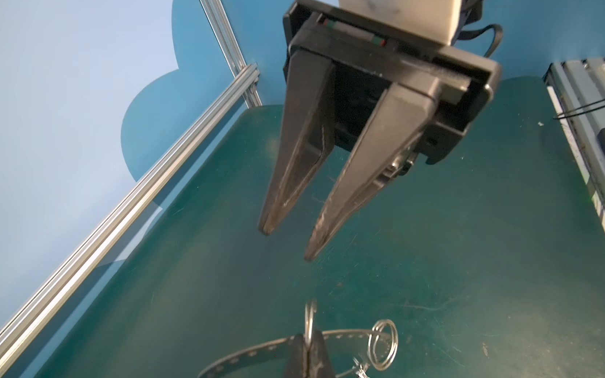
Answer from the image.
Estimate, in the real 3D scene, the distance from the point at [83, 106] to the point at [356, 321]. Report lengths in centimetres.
51.5 centimeters
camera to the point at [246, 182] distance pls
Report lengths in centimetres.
50.9 centimeters
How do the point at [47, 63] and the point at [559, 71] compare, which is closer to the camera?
The point at [47, 63]
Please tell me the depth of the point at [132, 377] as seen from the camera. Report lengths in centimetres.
31.6 centimeters
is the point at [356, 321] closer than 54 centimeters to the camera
Yes
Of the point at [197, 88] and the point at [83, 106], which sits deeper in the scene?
The point at [197, 88]
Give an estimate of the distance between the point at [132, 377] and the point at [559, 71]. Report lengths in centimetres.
81.7 centimeters
